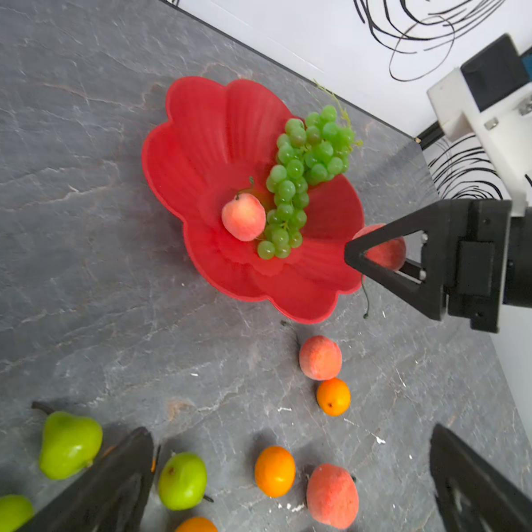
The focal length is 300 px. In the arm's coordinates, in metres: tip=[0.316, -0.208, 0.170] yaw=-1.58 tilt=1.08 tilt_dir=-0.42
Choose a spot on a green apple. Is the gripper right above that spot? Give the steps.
Green apple: at (181, 486)
Going straight down, the gripper lands at: (154, 434)
Offset right in the picture ≈ 0.015 m
Offset up in the picture ≈ -0.027 m
Picture right, in the arm's axes = (cos(yaw), sin(yaw)) = (cos(-1.58), sin(-1.58)) = (-0.009, -1.000)
Picture up, in the arm's axes = (-sin(yaw), cos(yaw)) = (1.000, -0.009)
Move = offset right · picture right + offset up · picture up = 0.015 · (-0.009, -1.000) + (-0.027) · (1.000, -0.009) = (-0.027, -0.015) m
New position = tip + move = (0.316, -0.208) + (-0.027, -0.015) = (0.289, -0.223) m
Distance to move = √((-0.027)² + (-0.015)²) = 0.031 m
Lined up (within 0.02 m)? 0.031 ≥ 0.02, so no
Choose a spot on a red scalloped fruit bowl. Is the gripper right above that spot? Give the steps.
Red scalloped fruit bowl: at (211, 148)
Going straight down, the gripper lands at: (154, 434)
Offset right in the picture ≈ 0.003 m
Offset up in the picture ≈ 0.253 m
Picture right, in the arm's axes = (cos(yaw), sin(yaw)) = (cos(-1.58), sin(-1.58)) = (-0.009, -1.000)
Picture up, in the arm's axes = (-sin(yaw), cos(yaw)) = (1.000, -0.009)
Move = offset right · picture right + offset up · picture up = 0.003 · (-0.009, -1.000) + 0.253 · (1.000, -0.009) = (0.253, -0.005) m
New position = tip + move = (0.316, -0.208) + (0.253, -0.005) = (0.569, -0.213) m
Distance to move = √(0.253² + (-0.005)²) = 0.253 m
Lined up (within 0.02 m)? 0.253 ≥ 0.02, so no
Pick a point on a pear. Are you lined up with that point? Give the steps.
Pear: at (72, 436)
Going straight down, the gripper lands at: (154, 434)
Offset right in the picture ≈ -0.051 m
Offset up in the picture ≈ 0.000 m
Picture right, in the arm's axes = (cos(yaw), sin(yaw)) = (cos(-1.58), sin(-1.58)) = (-0.009, -1.000)
Picture up, in the arm's axes = (-sin(yaw), cos(yaw)) = (1.000, -0.009)
Move = offset right · picture right + offset up · picture up = -0.051 · (-0.009, -1.000) + 0.000 · (1.000, -0.009) = (0.000, 0.051) m
New position = tip + move = (0.316, -0.208) + (0.000, 0.051) = (0.316, -0.157) m
Distance to move = √(0.000² + 0.051²) = 0.051 m
Lined up (within 0.02 m)? 0.051 ≥ 0.02, so no
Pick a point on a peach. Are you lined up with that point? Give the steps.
Peach: at (332, 492)
Going straight down, the gripper lands at: (154, 434)
Offset right in the picture ≈ 0.135 m
Offset up in the picture ≈ -0.039 m
Picture right, in the arm's axes = (cos(yaw), sin(yaw)) = (cos(-1.58), sin(-1.58)) = (-0.009, -1.000)
Picture up, in the arm's axes = (-sin(yaw), cos(yaw)) = (1.000, -0.009)
Move = offset right · picture right + offset up · picture up = 0.135 · (-0.009, -1.000) + (-0.039) · (1.000, -0.009) = (-0.040, -0.135) m
New position = tip + move = (0.316, -0.208) + (-0.040, -0.135) = (0.276, -0.343) m
Distance to move = √((-0.040)² + (-0.135)²) = 0.141 m
Lined up (within 0.02 m)? 0.141 ≥ 0.02, so no
